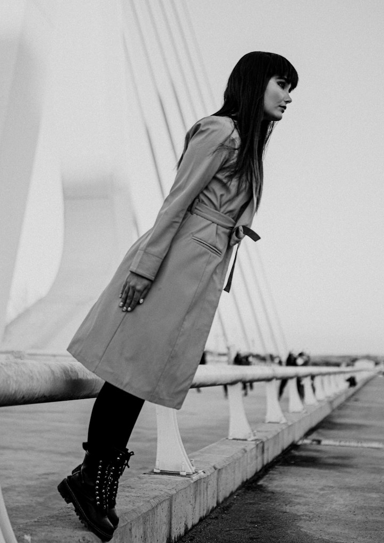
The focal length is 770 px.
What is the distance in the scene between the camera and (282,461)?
580 centimetres

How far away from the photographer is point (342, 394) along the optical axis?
16706mm

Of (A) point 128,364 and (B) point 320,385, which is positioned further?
(B) point 320,385

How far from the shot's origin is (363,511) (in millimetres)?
3917

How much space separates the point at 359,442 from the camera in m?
7.40

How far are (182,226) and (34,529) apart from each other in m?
1.04

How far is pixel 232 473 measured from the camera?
4.24 metres

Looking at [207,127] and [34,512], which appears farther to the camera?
[34,512]

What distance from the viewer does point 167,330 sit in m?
2.35

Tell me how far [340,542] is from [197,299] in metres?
1.42

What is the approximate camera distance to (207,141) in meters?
2.56

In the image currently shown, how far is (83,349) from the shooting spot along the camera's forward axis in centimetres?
235

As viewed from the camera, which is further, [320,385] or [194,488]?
[320,385]

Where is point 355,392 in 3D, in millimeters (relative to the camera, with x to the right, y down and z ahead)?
(4920, 3659, 23341)

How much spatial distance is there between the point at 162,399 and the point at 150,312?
0.88ft

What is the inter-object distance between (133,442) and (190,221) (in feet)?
15.2

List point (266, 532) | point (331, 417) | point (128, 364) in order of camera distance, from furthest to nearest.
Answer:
1. point (331, 417)
2. point (266, 532)
3. point (128, 364)

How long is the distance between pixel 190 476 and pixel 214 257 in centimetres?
139

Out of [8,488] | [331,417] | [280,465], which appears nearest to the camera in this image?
[8,488]

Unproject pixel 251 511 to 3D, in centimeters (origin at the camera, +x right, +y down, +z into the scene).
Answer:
(29, 118, 382)

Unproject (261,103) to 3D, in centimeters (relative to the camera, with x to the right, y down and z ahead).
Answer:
(24, -59, 268)

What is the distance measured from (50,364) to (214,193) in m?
0.78

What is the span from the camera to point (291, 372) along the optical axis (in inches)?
290
